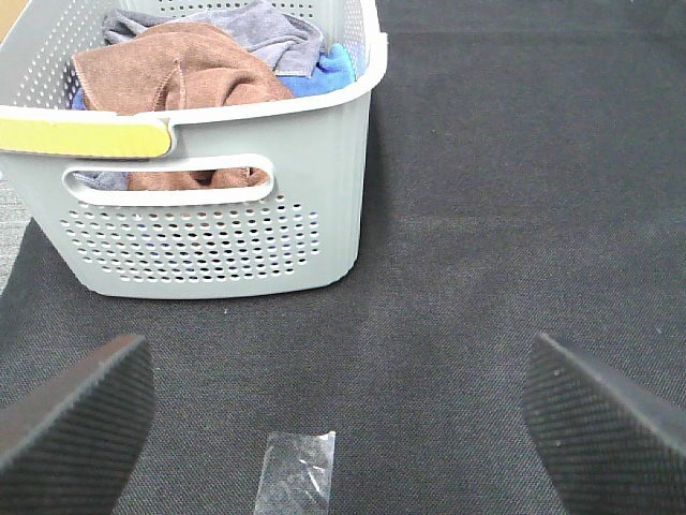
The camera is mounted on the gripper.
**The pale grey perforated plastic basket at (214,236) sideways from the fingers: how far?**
Best guess: 8.1 centimetres to the left.

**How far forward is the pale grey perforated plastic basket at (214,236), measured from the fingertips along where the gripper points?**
23.1 centimetres forward.

